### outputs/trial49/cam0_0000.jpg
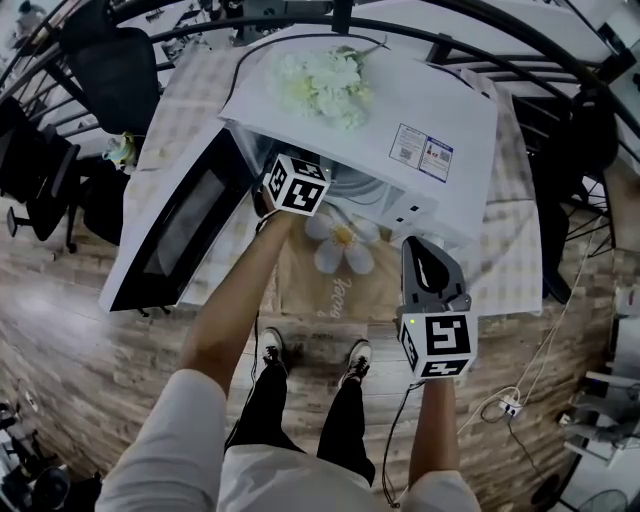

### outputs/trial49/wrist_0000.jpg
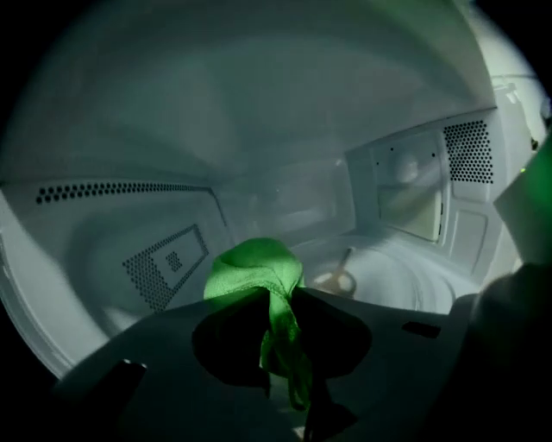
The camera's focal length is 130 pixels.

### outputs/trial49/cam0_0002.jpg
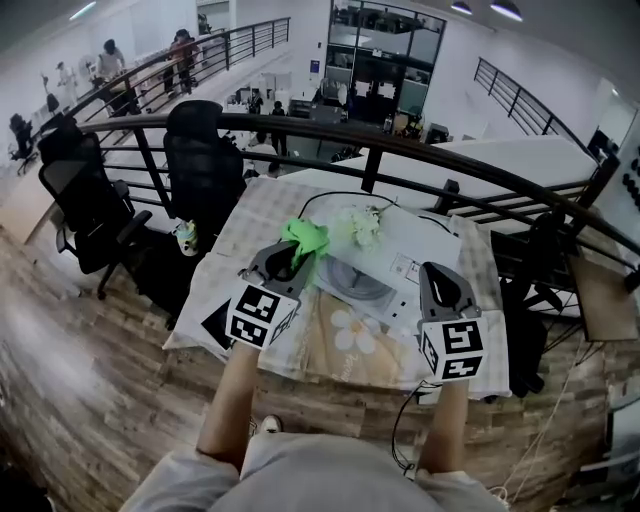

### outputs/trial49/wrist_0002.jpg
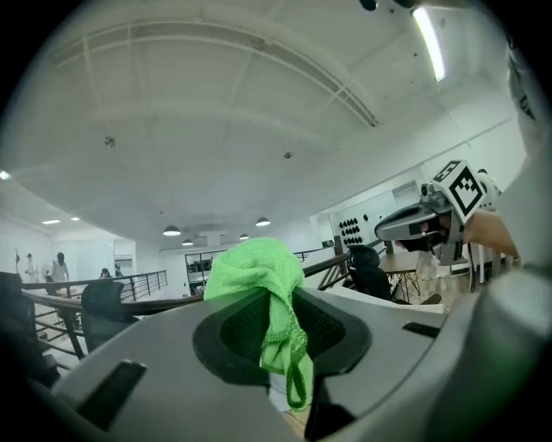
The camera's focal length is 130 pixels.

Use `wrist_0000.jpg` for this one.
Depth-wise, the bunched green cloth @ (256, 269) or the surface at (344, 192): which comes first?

bunched green cloth @ (256, 269)

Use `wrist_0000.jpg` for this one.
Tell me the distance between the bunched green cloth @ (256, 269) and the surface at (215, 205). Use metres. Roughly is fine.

0.18

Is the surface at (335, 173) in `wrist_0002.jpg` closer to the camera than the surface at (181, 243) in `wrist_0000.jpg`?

no

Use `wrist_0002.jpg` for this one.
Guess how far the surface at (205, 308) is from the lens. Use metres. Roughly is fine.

0.06

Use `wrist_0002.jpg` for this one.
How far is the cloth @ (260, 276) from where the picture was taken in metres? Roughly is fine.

0.10

